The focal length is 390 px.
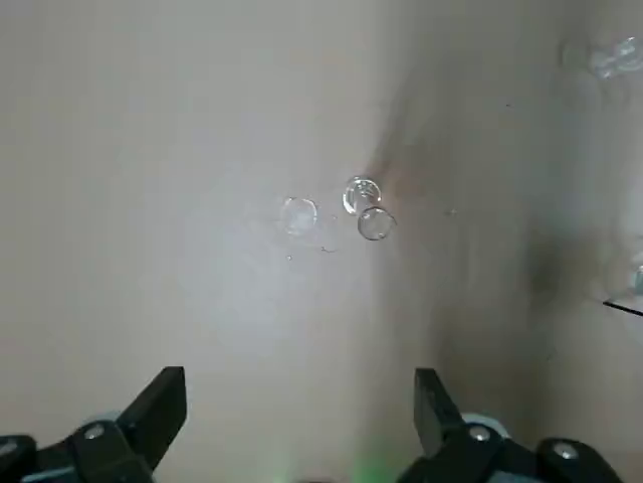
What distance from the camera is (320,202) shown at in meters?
0.581

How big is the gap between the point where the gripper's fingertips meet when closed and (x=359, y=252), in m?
0.447

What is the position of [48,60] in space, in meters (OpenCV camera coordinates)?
(-0.388, -0.263, 0.547)

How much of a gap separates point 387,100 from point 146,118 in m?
0.347

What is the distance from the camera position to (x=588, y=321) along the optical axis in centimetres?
60.9

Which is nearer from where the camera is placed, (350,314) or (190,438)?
(350,314)

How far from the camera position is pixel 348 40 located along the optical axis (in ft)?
1.733

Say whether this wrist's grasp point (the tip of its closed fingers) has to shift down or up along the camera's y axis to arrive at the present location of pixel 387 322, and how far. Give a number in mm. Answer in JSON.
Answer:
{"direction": "down", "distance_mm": 69}

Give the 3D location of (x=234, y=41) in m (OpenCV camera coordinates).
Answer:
(-0.122, -0.283, 0.533)

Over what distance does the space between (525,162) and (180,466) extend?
0.769 m

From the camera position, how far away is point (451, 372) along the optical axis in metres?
0.636

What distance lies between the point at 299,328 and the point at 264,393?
13.6cm

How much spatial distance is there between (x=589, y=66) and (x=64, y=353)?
0.914m

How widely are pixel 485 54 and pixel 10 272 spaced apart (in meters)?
0.791

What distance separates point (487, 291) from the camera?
1.979 feet

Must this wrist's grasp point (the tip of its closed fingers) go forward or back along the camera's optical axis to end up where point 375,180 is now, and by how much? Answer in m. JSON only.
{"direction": "forward", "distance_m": 0.415}

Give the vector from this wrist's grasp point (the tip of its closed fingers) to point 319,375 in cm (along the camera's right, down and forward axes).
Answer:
(0.3, 16.3, 49.0)

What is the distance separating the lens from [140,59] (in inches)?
21.36

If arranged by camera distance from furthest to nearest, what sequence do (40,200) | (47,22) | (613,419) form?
(613,419) → (40,200) → (47,22)

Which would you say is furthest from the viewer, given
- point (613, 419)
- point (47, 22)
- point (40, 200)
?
point (613, 419)

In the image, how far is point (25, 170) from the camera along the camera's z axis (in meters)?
0.583

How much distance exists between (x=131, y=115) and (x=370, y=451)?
2.181 ft

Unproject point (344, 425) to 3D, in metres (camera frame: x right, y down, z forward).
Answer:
(0.036, 0.305, 0.666)

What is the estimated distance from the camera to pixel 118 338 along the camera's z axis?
64.4 centimetres

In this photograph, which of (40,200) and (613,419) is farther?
(613,419)

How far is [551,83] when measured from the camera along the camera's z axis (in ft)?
1.745
